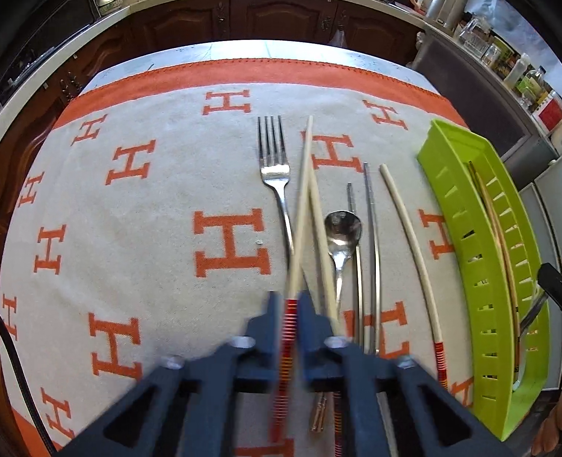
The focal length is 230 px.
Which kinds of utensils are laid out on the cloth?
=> Fork, spoon, chopsticks
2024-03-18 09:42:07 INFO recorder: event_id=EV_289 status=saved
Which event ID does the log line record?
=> The log line records event ID EV_289.
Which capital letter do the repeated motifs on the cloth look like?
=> H
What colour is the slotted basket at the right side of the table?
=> The slotted basket is bright lime green.
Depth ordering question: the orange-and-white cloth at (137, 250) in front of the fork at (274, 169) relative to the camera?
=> yep
